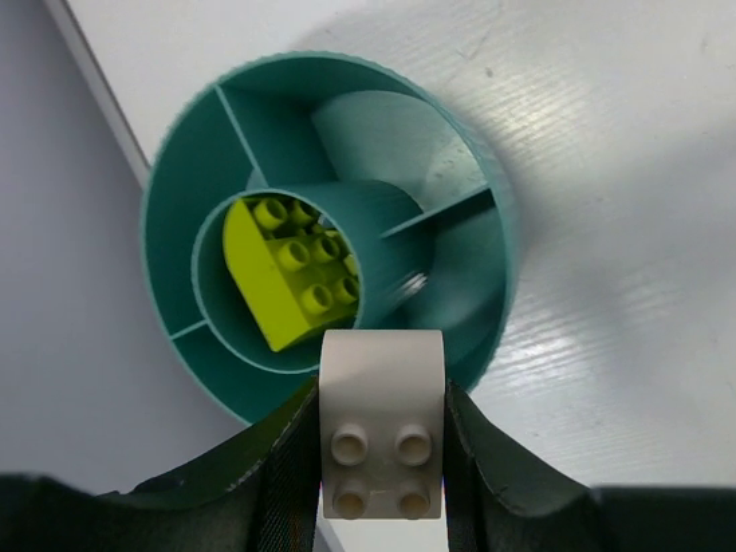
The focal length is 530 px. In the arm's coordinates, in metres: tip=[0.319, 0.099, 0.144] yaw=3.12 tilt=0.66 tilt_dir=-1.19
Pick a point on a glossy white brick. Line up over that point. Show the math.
Glossy white brick: at (382, 429)
Going straight down, the gripper lands at: (384, 387)
Gap right in the picture ≈ 0.006 m
Gap up in the picture ≈ -0.003 m
Picture right, in the arm's axes = (cos(yaw), sin(yaw)) = (cos(3.12), sin(3.12)) = (-1.000, 0.022)
Picture up, in the arm's axes = (-sin(yaw), cos(yaw)) = (-0.022, -1.000)
Move = gap right × picture right + gap up × picture up = 0.006 × (-1.000, 0.022) + (-0.003) × (-0.022, -1.000) = (-0.006, 0.003) m
New position = tip + move = (0.319, 0.099) + (-0.006, 0.003) = (0.313, 0.102) m
Length of the move = √((-0.006)² + 0.003²) = 0.007 m
Lined up already (within 0.02 m)? 0.007 < 0.02, so yes
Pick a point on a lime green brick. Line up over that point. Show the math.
Lime green brick: at (294, 268)
Going straight down, the gripper lands at: (384, 387)
Gap right in the picture ≈ -0.037 m
Gap up in the picture ≈ 0.029 m
Picture right, in the arm's axes = (cos(yaw), sin(yaw)) = (cos(3.12), sin(3.12)) = (-1.000, 0.022)
Picture up, in the arm's axes = (-sin(yaw), cos(yaw)) = (-0.022, -1.000)
Move = gap right × picture right + gap up × picture up = -0.037 × (-1.000, 0.022) + 0.029 × (-0.022, -1.000) = (0.036, -0.030) m
New position = tip + move = (0.319, 0.099) + (0.036, -0.030) = (0.355, 0.069) m
Length of the move = √(0.036² + (-0.030)²) = 0.047 m
Lined up already (within 0.02 m)? 0.047 ≥ 0.02, so no
